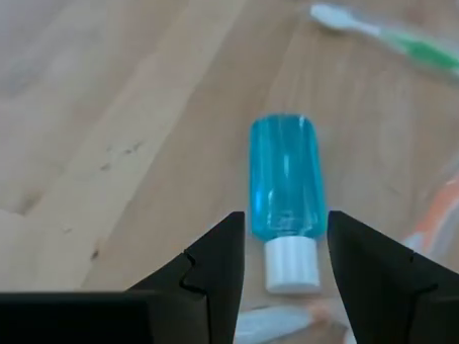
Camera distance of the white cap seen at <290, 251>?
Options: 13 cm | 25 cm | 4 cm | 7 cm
13 cm
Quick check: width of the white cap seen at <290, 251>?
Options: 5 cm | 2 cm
2 cm
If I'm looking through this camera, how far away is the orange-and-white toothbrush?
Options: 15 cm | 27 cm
15 cm
